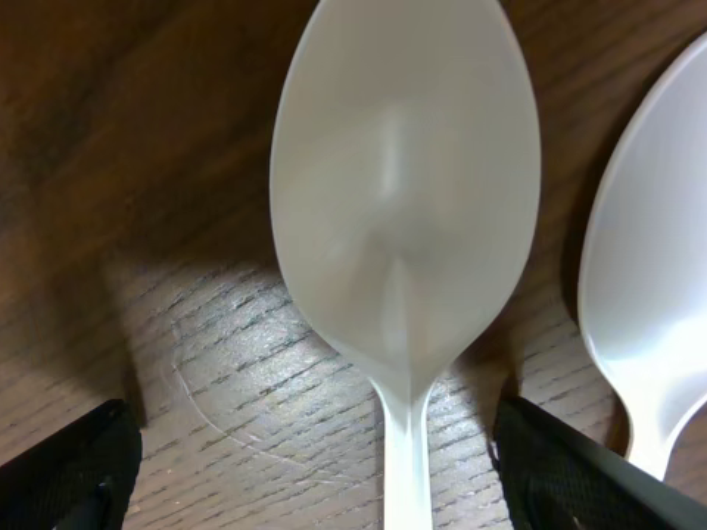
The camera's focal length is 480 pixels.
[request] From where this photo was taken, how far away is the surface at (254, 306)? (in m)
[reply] approximately 0.087 m
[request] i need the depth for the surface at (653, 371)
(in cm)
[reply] approximately 9.4 cm
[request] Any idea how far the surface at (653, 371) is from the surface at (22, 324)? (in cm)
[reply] approximately 12.0 cm
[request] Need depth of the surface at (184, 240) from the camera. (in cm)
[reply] approximately 8.1 cm
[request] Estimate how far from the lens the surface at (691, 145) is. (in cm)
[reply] approximately 7.8 cm
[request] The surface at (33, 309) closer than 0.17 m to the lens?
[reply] yep
